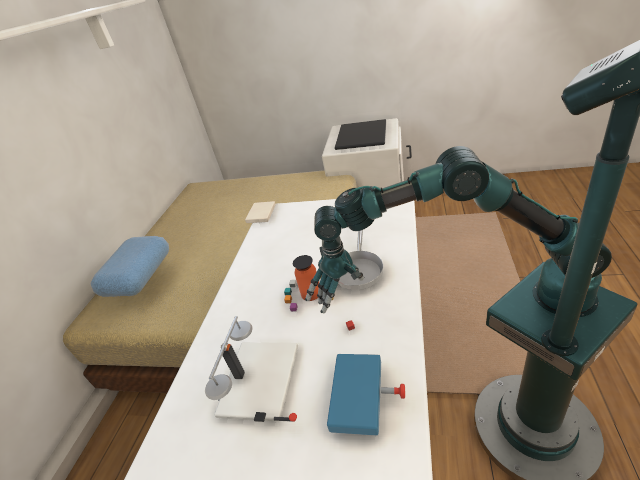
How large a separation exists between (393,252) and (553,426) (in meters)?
0.902

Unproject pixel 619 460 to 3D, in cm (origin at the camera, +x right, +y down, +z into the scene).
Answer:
(117.9, 86.8, 152.3)

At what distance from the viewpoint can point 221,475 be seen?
0.991 meters

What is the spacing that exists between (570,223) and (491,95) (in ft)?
7.553

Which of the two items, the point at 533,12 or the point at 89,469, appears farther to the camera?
the point at 533,12

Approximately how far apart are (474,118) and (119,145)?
261.8 centimetres

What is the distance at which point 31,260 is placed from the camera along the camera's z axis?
1.857 meters

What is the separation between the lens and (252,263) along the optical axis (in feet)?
5.508

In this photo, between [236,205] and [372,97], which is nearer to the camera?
[236,205]

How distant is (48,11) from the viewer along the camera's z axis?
201.5cm

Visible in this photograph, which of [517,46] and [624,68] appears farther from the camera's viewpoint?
[517,46]

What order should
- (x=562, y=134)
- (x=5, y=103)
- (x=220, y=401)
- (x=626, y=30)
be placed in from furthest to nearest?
(x=562, y=134) → (x=626, y=30) → (x=5, y=103) → (x=220, y=401)

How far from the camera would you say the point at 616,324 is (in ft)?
3.612

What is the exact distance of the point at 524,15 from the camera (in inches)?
103.48

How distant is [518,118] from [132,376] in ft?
10.539

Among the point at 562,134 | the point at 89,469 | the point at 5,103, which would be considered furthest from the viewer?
the point at 562,134

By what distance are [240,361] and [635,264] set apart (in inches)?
93.47

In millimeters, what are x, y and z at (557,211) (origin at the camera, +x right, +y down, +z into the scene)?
(1721, -207, 2803)

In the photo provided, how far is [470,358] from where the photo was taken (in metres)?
1.977

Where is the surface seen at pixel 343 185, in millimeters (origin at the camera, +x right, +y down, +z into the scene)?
(164, -380, 2700)

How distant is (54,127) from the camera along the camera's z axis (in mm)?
2015

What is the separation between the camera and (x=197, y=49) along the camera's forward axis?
309.9 centimetres

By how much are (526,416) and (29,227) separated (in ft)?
7.736
